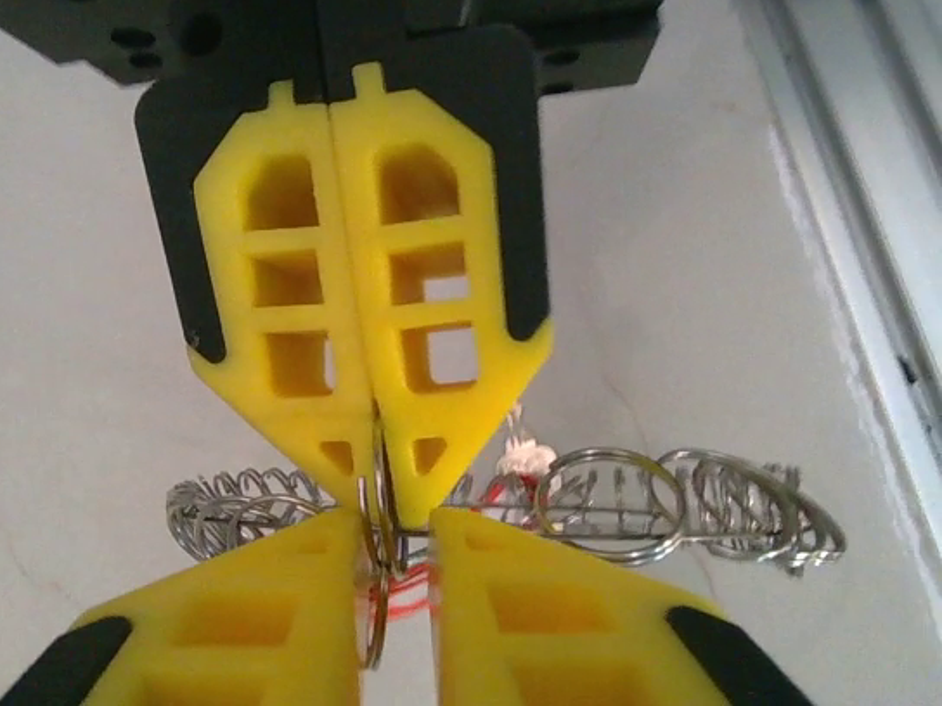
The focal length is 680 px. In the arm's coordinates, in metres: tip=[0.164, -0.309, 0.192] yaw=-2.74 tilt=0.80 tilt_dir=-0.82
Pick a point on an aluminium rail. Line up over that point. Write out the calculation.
Aluminium rail: pixel (856, 222)
Where the gripper would land: (408, 541)
Error right in the picture: about 0.114 m
Error up in the picture: about 0.098 m
Picture right, in the arm's axes = (cos(yaw), sin(yaw)) = (cos(-2.74), sin(-2.74)) = (-0.920, -0.391)
Picture up, in the arm's axes = (-sin(yaw), cos(yaw)) = (0.391, -0.920)
Move = error right * picture right + error up * picture up = 0.114 * (-0.920, -0.391) + 0.098 * (0.391, -0.920) = (-0.067, -0.135) m
Goal = tip + move = (0.164, -0.309) + (-0.067, -0.135) = (0.097, -0.444) m
Distance to move = sqrt((-0.067)^2 + (-0.135)^2) = 0.151 m
Lined up to begin with (within 0.02 m)? 0.151 >= 0.02, so no
